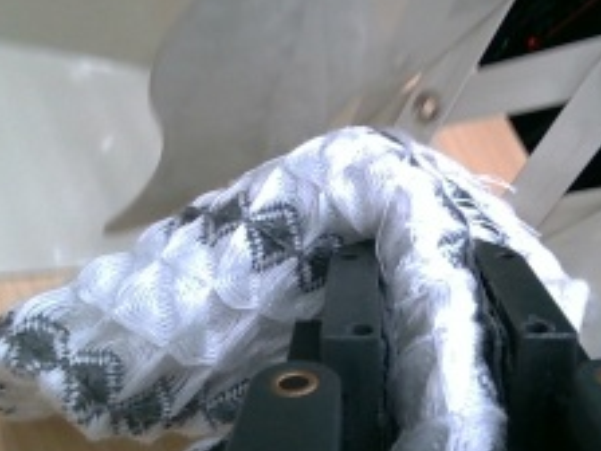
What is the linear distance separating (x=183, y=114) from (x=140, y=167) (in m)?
0.099

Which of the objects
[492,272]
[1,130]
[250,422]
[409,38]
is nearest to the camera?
[250,422]

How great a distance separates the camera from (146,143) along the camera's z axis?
0.743 feet

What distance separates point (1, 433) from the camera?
15.3 cm

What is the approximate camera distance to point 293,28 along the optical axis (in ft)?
0.390

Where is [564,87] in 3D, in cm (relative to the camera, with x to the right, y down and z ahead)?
(7.1, -3.7, 15.0)

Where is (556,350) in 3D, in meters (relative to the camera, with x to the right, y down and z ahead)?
(0.033, 0.016, 0.070)

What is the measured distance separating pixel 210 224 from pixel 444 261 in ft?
0.134

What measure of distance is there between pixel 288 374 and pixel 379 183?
1.57 inches

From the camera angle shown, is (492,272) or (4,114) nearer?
(492,272)

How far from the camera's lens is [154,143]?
0.229 metres

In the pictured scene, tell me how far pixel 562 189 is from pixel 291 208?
0.091 meters

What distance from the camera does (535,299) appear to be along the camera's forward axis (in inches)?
3.11

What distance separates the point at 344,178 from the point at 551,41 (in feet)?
6.542

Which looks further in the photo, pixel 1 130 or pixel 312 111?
pixel 1 130

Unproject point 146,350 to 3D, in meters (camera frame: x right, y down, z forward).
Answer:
(-0.025, 0.020, 0.098)

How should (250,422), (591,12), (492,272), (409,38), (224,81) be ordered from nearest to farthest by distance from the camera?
1. (250,422)
2. (492,272)
3. (224,81)
4. (409,38)
5. (591,12)

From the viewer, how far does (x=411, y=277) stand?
3.40 inches

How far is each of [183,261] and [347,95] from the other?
0.082 m

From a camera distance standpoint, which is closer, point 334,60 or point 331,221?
point 331,221

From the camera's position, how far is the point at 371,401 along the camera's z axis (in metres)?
0.075

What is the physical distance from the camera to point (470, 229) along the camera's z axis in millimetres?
96

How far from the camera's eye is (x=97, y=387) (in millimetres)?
98
